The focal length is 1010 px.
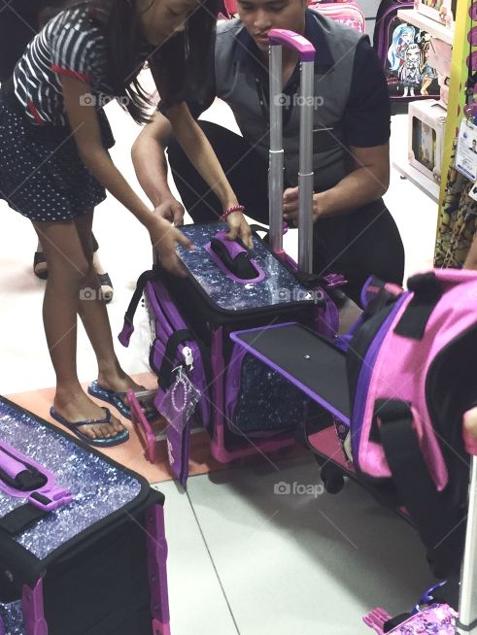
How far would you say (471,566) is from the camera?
3.77 feet

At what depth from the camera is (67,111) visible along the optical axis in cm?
228

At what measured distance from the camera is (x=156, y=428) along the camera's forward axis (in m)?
2.64

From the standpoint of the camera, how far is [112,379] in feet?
9.12

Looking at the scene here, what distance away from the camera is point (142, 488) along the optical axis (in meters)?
1.78

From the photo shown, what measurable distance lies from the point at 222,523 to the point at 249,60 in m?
1.22

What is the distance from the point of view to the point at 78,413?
2.64m

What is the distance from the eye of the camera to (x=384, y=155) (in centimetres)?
269

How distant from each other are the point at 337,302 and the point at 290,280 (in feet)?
0.49

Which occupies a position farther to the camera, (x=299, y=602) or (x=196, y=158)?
(x=196, y=158)

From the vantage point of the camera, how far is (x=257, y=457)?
2.52m

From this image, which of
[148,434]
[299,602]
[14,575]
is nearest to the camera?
[14,575]

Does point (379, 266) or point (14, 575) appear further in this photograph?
point (379, 266)

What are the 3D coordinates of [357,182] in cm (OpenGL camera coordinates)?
(31, 36, -266)

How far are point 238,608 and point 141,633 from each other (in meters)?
0.32

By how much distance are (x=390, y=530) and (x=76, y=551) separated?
0.87 metres

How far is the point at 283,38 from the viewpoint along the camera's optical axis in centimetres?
224

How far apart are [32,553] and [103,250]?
2.22 m

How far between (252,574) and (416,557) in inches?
13.9

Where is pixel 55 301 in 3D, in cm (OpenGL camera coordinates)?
(-45, 4, -254)

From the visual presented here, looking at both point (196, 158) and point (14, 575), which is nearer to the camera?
point (14, 575)

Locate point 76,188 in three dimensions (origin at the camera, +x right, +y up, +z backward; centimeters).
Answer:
(-39, 31, -244)

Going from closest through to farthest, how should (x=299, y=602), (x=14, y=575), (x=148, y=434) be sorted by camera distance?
1. (x=14, y=575)
2. (x=299, y=602)
3. (x=148, y=434)
